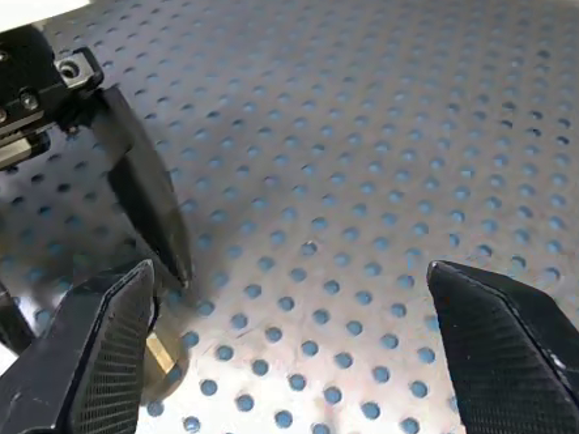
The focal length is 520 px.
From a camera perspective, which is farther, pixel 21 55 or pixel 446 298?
pixel 21 55

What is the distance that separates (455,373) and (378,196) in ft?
0.551

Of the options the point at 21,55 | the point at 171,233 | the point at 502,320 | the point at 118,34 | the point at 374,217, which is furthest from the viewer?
the point at 118,34

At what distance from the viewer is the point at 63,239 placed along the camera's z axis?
22.3 centimetres

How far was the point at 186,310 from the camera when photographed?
210 mm

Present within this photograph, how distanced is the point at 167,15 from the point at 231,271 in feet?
0.635

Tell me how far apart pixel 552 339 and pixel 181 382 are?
150 millimetres

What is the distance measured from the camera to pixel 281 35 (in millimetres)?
326

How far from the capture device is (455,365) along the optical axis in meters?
0.097

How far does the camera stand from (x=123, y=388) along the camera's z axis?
0.078 meters

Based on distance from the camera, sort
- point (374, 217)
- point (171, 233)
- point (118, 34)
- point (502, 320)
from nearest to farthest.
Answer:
point (502, 320), point (171, 233), point (374, 217), point (118, 34)

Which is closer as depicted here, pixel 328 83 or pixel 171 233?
pixel 171 233

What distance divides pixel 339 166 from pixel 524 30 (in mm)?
181

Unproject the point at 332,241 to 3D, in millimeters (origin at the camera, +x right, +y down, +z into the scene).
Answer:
(19, 11, 241)

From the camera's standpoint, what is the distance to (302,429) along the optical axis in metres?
0.190

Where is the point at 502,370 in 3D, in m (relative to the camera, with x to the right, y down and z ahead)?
(0.031, 0.023, 0.079)

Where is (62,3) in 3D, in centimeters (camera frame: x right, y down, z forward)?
(-5.1, -4.8, 11.1)

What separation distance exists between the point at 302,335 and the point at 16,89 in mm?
140

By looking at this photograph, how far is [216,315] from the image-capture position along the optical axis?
0.691ft

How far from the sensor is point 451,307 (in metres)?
0.099

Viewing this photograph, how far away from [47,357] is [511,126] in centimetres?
29.1

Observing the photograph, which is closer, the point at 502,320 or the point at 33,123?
the point at 502,320

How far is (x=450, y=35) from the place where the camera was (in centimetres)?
34.3
